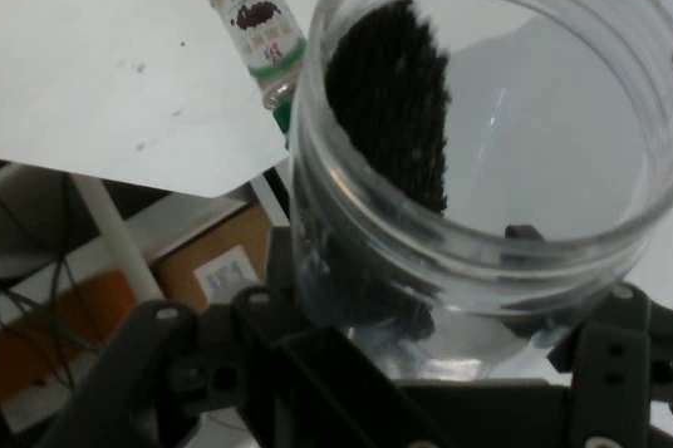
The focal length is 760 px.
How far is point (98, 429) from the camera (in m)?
0.106
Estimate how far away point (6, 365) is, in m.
1.308
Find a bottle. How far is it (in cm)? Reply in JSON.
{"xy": [263, 29], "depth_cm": 39.2}
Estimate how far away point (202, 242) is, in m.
1.318
